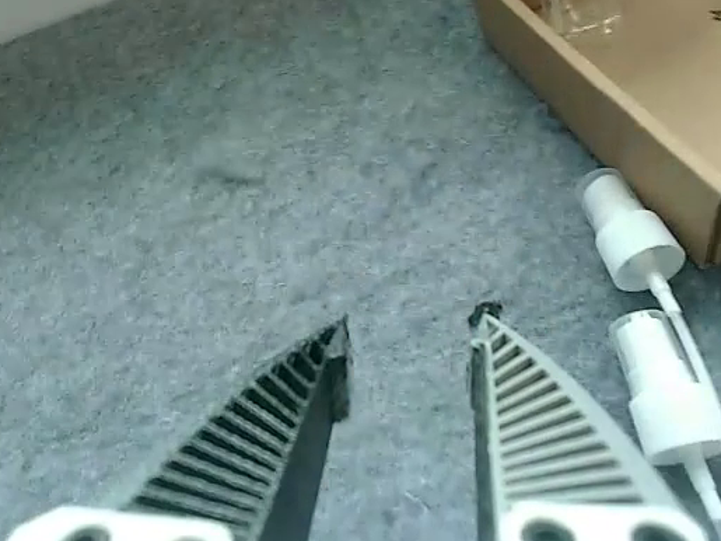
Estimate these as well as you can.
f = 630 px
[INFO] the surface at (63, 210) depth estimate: 32 centimeters
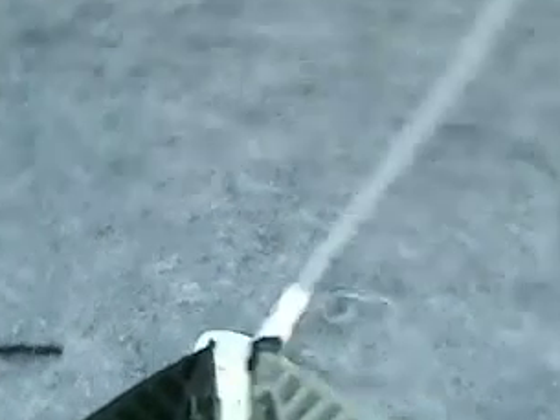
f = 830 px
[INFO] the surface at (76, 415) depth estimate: 17 centimeters
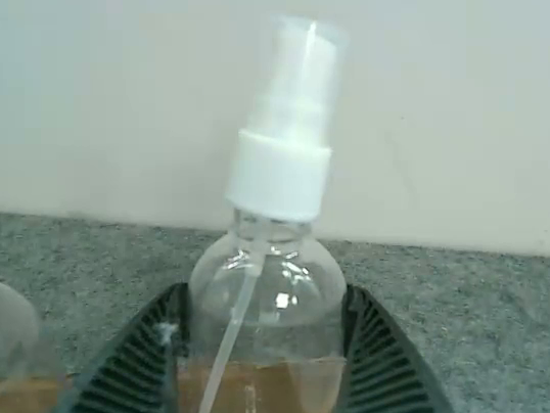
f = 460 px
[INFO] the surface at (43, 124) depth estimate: 27 centimeters
